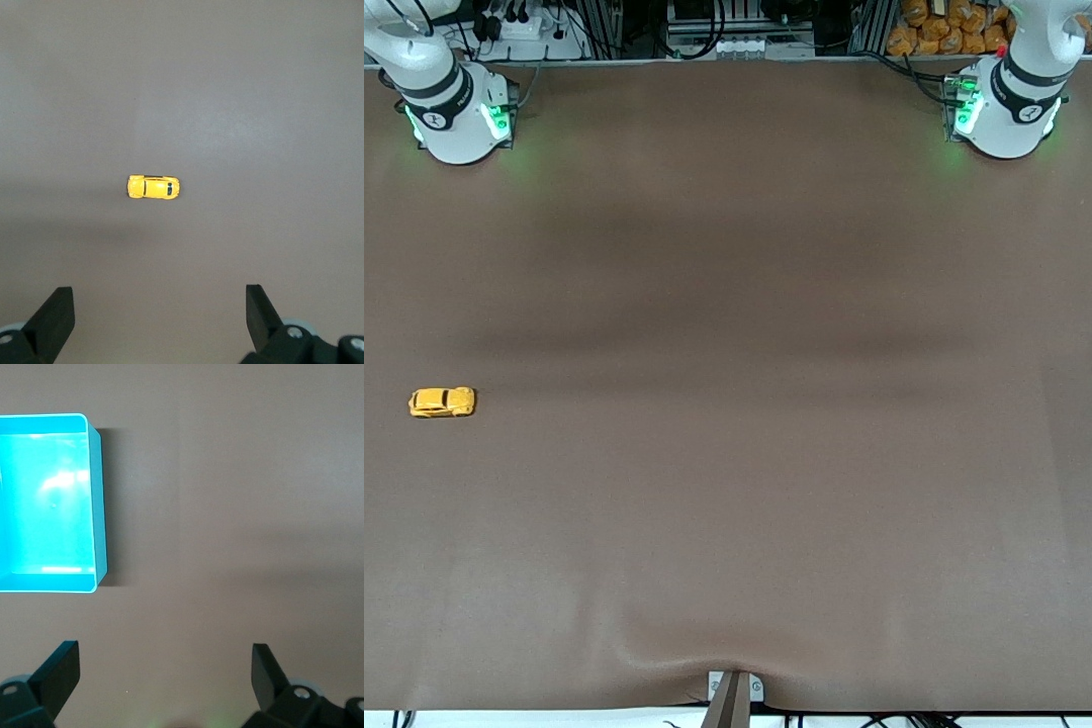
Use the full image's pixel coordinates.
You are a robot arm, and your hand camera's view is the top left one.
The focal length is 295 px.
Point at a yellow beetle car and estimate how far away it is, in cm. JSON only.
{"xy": [153, 187], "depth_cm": 57.9}
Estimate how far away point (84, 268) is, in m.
0.626
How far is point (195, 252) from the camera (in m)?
0.632
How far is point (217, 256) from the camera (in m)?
0.635
